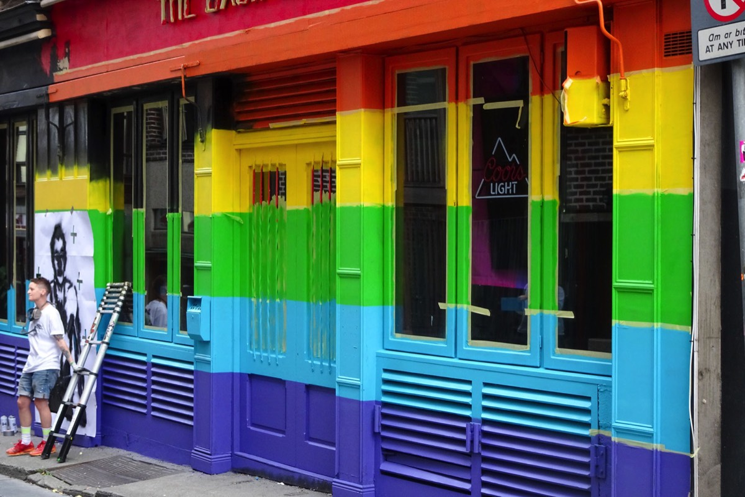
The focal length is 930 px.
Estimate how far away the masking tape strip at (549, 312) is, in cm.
622.3
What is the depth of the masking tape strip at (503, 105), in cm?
655.1
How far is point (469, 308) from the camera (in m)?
6.74
